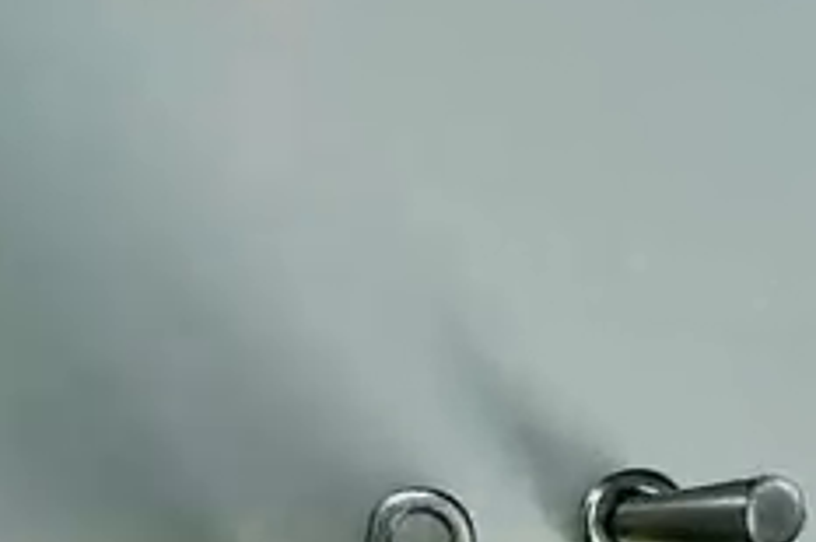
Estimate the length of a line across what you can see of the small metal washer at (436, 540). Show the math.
Real size ≈ 1.9 cm
Edge pixels: (369, 540), (474, 540)
Apparent size = 474 − 369 = 105 px
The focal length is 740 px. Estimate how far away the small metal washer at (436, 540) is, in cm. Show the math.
Depth = focal length × real size / apparent size = 740 × 1.9 / 105 = 13.4 cm
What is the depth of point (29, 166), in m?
0.156
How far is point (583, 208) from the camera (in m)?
0.148
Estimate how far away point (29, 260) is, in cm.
14.9
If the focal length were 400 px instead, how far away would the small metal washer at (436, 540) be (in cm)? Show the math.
Depth = focal length × real size / apparent size = 400 × 1.9 / 105 = 7.2 cm
